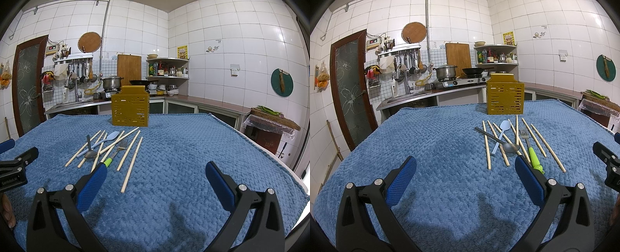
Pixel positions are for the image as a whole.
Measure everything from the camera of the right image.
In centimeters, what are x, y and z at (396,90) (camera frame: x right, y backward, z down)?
(-88.5, -131.7, -43.0)

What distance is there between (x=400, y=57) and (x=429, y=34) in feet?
1.81

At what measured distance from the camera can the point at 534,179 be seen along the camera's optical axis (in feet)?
0.23

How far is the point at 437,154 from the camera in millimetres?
264

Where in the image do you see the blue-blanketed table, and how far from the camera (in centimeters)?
(435, 147), 28.9 centimeters

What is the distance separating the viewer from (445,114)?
1.655ft

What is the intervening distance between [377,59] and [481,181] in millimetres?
1733

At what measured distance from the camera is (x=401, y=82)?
1.36 metres

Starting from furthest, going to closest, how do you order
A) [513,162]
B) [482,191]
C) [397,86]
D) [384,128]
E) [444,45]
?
[444,45]
[397,86]
[384,128]
[513,162]
[482,191]

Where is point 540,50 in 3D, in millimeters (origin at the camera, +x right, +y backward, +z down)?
(1138, -1272, -1091)

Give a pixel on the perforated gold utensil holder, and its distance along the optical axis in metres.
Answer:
(505,97), 0.434 metres

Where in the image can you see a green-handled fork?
(533, 153)

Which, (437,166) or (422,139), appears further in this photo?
(422,139)

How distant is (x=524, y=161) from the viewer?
93 mm

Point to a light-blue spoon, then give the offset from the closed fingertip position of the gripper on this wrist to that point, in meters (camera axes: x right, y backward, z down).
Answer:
(500, 136), offset (0.092, -0.166, -0.003)

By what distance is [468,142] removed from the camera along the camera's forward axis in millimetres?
303

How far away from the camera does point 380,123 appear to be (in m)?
1.39

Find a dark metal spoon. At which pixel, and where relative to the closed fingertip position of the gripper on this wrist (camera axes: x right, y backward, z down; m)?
(511,147), offset (0.102, -0.113, 0.018)

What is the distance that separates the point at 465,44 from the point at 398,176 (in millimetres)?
2081

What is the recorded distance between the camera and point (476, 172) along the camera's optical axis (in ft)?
0.68

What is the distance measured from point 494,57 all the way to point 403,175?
6.959 feet

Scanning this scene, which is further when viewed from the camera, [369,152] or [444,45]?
[444,45]
